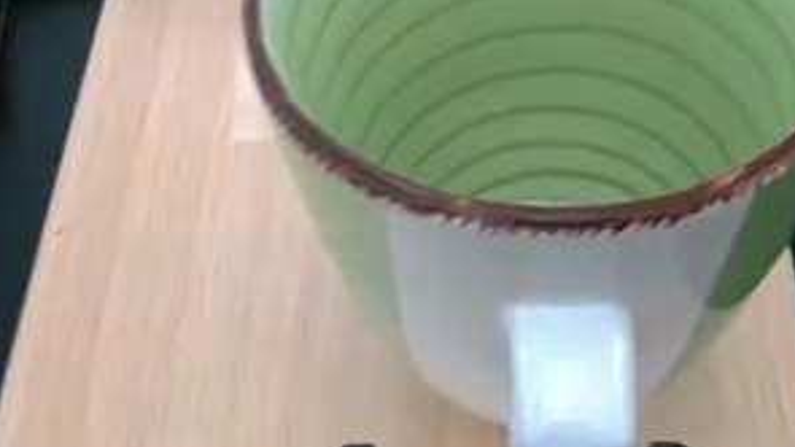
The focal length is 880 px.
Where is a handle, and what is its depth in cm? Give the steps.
Location: (569, 337)
Edges: (513, 445), (634, 445)
Size in pixels = 634 - 513 = 121 px
Physical size ~ 1.4 cm
Distance = focal length * physical size / size in pixels = 880 * 1.4 / 121 = 10.2 cm
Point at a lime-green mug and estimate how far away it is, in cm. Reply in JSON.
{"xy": [564, 22], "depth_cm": 15.8}
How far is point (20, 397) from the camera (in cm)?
21.4
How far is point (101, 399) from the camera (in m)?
0.212
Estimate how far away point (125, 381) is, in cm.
21.3
